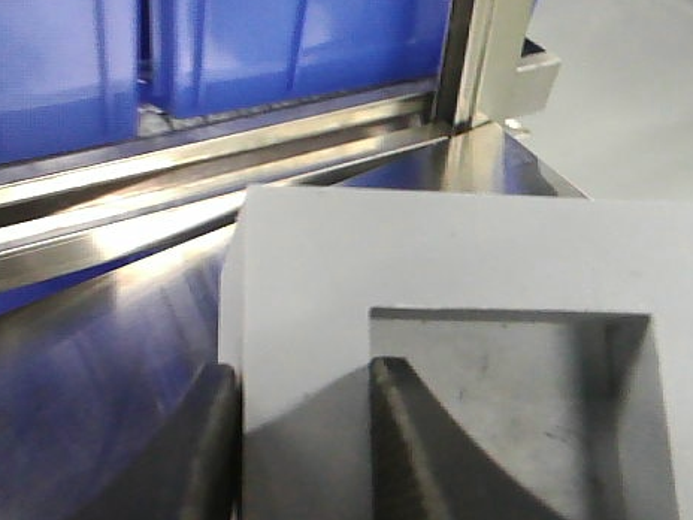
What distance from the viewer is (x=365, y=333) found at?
0.115m

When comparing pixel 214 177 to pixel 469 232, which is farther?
pixel 214 177

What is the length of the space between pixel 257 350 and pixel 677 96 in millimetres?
2267

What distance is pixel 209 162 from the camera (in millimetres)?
666

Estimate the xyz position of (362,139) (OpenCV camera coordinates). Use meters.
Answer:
(0.016, -0.120, 0.733)

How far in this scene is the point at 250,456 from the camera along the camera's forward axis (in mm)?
112

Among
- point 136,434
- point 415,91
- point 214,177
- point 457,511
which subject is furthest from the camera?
point 415,91

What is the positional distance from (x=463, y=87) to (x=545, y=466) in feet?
2.014

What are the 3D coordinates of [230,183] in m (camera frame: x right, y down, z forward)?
(-0.104, -0.070, 0.659)

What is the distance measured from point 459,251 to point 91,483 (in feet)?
1.382

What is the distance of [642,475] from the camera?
12.6 cm

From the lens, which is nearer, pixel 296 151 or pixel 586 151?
pixel 296 151

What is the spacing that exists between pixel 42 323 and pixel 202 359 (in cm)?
13.1

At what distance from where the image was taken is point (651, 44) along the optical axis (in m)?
2.310

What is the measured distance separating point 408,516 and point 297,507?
0.93 inches

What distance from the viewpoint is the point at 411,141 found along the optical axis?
74.4cm

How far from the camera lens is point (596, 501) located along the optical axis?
14.3 centimetres

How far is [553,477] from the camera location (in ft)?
0.461

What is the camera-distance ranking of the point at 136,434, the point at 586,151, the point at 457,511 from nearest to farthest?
the point at 457,511 → the point at 136,434 → the point at 586,151

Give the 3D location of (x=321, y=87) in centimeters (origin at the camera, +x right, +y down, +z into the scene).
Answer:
(-2.5, -17.5, 74.1)

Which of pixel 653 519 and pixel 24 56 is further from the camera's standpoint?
pixel 24 56

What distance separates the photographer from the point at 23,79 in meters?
0.567

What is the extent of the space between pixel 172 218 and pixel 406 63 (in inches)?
12.39
